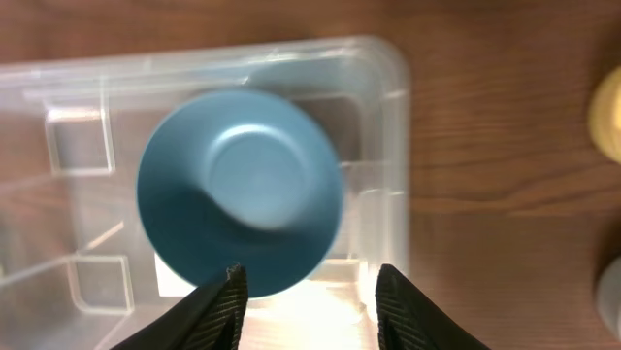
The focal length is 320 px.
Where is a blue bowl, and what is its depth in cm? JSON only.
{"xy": [240, 184], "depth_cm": 31.8}
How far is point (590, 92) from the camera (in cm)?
27.9
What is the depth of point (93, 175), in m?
0.359
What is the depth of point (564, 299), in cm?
30.8
